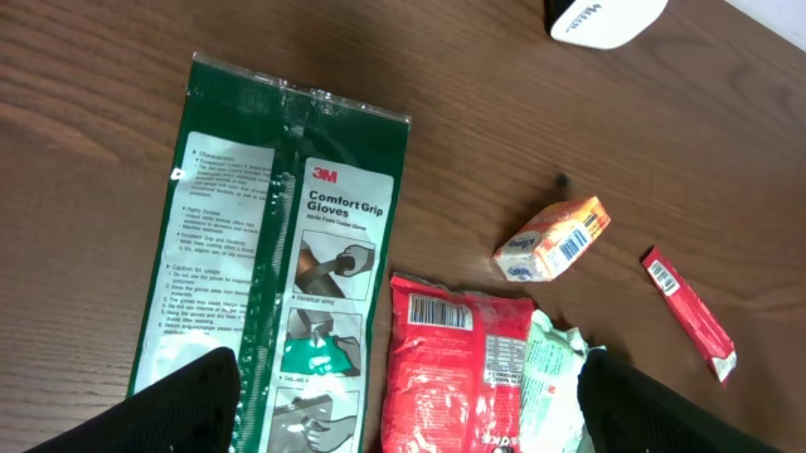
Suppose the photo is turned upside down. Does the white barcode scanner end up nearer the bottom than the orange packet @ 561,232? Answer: Yes
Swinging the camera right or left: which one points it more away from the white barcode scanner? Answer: Left
